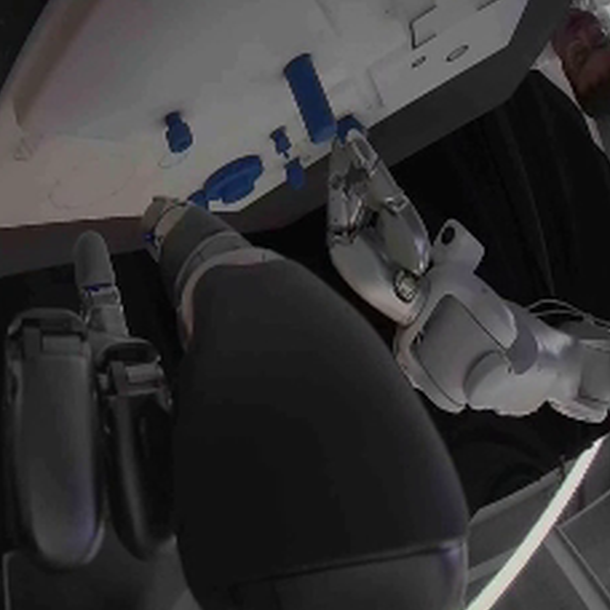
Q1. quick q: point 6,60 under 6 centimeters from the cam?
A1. Nope.

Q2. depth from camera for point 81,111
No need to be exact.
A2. I'd estimate 0.12 meters.

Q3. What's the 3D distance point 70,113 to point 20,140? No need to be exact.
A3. They're about 0.04 meters apart.

